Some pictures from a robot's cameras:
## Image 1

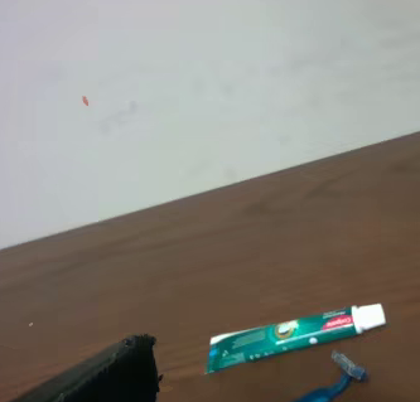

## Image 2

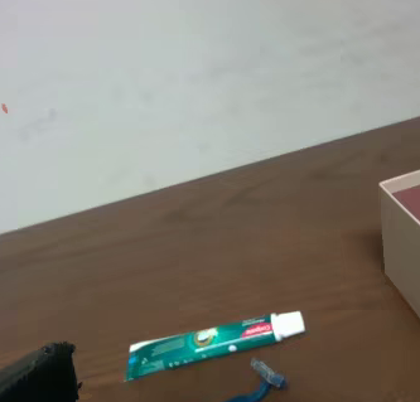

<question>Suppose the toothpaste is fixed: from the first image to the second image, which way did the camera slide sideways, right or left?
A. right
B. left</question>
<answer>A</answer>
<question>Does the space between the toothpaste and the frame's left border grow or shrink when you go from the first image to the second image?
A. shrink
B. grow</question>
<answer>A</answer>
